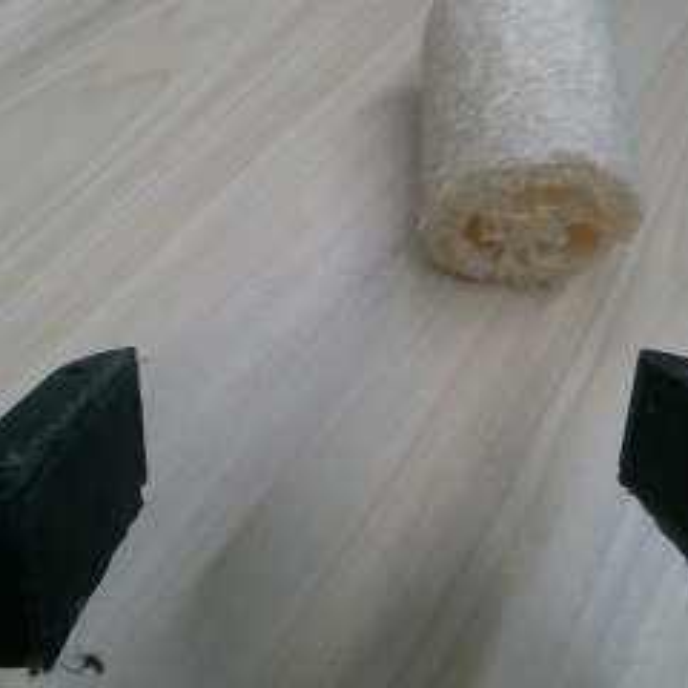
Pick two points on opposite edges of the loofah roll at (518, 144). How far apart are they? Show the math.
True size ≈ 4.5 cm
Endpoints: (422, 144), (632, 144)
Size in the image = 632 - 422 = 210 px
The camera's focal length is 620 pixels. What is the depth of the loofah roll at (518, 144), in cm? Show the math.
Distance = focal length * true size / size in the image = 620 * 4.5 / 210 = 13.3 cm
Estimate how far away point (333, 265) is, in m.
0.162
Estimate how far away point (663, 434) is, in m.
0.086
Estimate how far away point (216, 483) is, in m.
0.132
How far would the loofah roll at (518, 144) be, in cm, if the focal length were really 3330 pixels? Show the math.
Distance = focal length * true size / size in the image = 3330 * 4.5 / 210 = 71.4 cm
